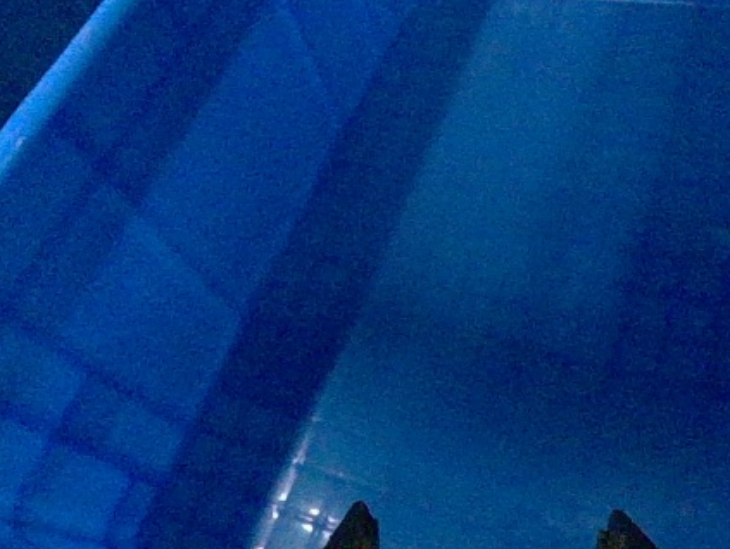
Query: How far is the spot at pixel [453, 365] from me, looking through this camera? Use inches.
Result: About 13.2 in.
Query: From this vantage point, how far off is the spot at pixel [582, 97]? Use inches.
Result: It's roughly 15.6 in from the lens.
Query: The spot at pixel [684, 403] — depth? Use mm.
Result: Around 293 mm.
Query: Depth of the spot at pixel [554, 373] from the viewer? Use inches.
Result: It's 12.5 in away.
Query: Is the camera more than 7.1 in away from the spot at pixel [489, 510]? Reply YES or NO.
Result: YES.
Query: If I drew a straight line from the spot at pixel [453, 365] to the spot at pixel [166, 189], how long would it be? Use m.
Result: 0.154 m
